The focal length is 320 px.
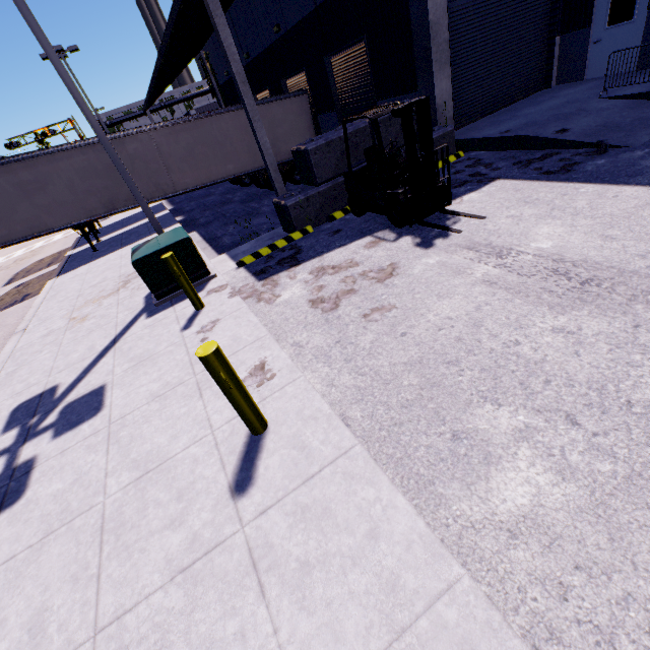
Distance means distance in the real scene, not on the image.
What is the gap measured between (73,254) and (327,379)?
17.1 m

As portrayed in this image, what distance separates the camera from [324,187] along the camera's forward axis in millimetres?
8633

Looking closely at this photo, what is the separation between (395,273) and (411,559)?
4277mm

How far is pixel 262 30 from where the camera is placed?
16.7 m

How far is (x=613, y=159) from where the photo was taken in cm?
669

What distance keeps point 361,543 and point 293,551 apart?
54cm

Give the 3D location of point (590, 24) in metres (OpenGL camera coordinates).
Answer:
(8.82, 9.97, -10.80)

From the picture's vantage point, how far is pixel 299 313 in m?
5.56

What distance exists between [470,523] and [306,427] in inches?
66.1

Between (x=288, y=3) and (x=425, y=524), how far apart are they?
19211mm

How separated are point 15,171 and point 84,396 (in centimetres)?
1255

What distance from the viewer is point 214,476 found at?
10.7ft

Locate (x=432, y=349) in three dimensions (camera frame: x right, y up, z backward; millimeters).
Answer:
(1312, -305, -3979)

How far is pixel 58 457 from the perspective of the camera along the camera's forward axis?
166 inches

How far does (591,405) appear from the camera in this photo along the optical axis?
2.88 m

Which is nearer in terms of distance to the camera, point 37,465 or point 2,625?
point 2,625

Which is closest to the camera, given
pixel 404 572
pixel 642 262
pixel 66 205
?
pixel 404 572

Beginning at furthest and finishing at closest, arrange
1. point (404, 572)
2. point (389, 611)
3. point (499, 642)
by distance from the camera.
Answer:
point (404, 572) → point (389, 611) → point (499, 642)

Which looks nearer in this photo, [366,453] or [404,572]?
[404,572]

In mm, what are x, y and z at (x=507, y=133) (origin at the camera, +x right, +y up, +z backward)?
(5136, 5394, -9156)

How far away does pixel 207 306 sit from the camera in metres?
6.52

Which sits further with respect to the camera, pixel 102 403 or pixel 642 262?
pixel 102 403

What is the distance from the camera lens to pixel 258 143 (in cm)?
848
